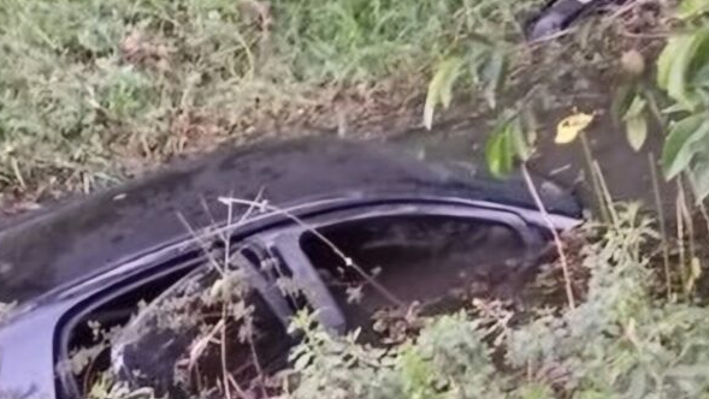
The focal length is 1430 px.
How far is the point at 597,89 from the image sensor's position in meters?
4.12

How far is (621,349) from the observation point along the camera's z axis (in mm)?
2900

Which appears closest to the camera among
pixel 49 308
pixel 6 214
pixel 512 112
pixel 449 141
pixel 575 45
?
pixel 512 112

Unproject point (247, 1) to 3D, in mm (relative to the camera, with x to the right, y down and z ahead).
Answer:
(-561, -1036, 7523)

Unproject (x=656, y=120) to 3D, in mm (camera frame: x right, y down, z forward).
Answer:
(574, -150, 2738)

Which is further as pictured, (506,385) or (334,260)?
(334,260)

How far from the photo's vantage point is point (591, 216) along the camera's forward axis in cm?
444

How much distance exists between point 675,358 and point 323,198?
1.67 meters

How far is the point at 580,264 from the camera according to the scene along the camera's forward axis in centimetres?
406

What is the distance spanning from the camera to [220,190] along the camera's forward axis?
14.4 ft

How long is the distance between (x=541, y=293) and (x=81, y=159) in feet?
10.6

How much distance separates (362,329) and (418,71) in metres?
3.26

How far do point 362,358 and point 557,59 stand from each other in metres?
0.92

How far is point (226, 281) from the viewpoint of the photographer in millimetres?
3858

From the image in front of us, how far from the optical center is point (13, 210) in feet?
21.0

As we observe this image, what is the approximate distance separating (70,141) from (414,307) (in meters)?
3.10

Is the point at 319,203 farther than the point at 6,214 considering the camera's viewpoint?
No

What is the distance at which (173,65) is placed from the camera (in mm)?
7259

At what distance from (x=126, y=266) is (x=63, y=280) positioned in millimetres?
186

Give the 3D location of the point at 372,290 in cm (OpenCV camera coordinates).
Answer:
(5, 27, 422)

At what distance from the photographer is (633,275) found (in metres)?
3.14

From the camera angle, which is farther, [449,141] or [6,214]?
[6,214]

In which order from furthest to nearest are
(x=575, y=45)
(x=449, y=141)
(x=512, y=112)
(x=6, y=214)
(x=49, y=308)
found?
(x=6, y=214) → (x=449, y=141) → (x=49, y=308) → (x=575, y=45) → (x=512, y=112)
